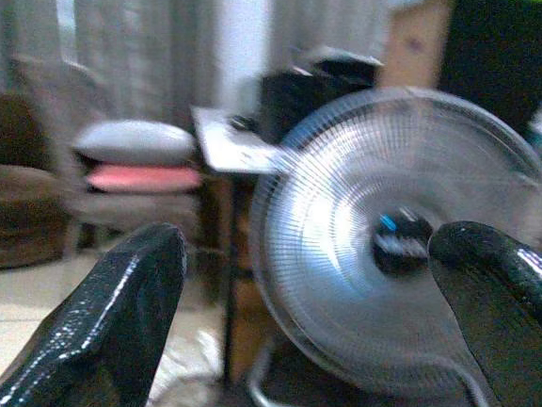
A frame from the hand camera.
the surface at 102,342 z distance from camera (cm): 6.1
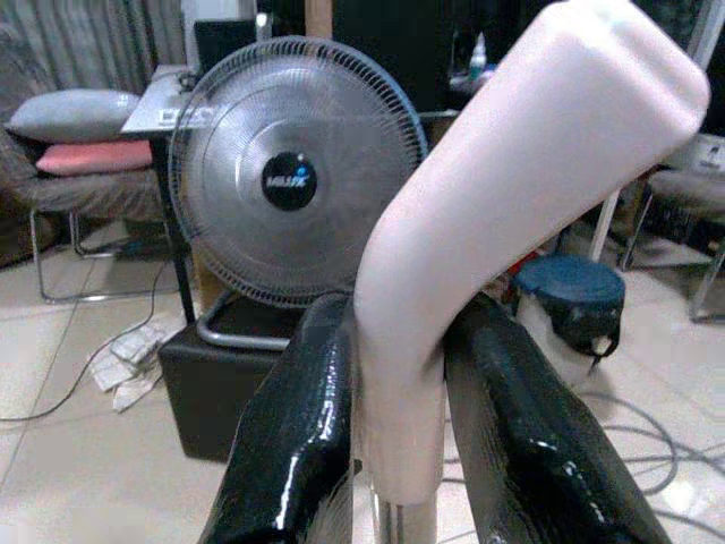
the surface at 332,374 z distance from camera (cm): 6.8
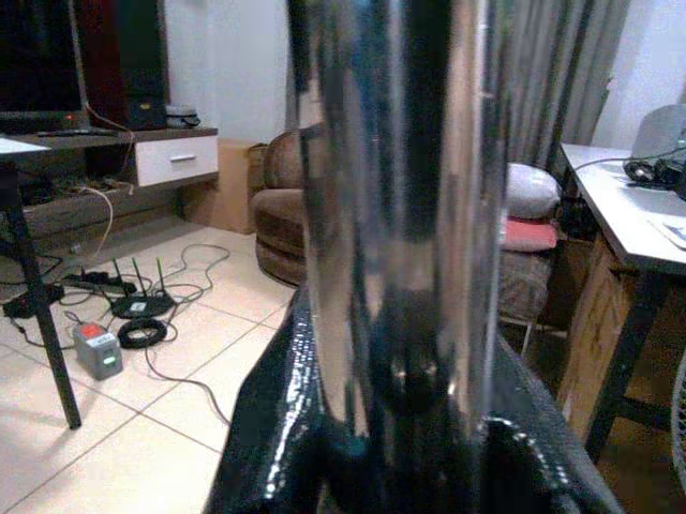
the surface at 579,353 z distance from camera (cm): 99.9
